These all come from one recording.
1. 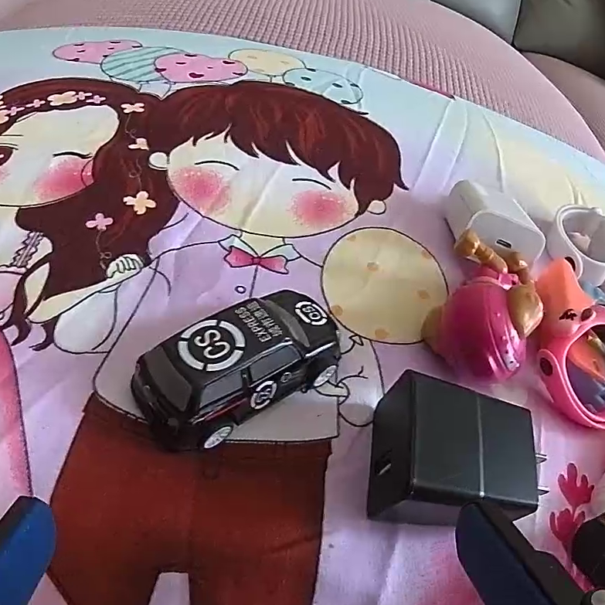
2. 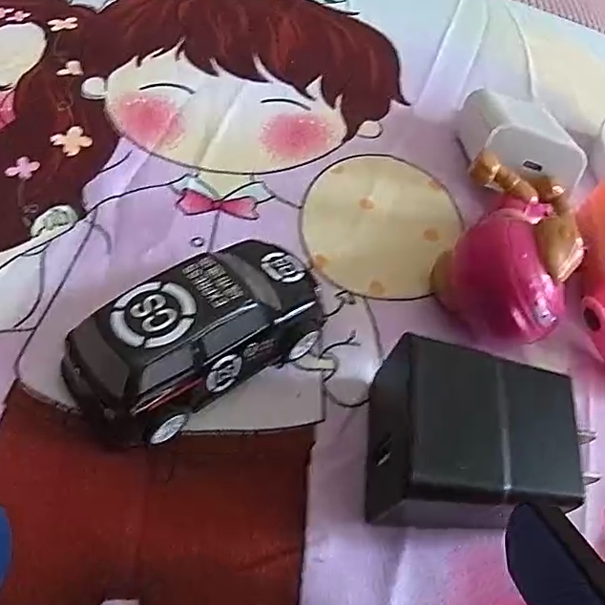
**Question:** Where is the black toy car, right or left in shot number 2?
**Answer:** left

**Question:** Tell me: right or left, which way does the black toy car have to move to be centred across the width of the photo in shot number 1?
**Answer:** right

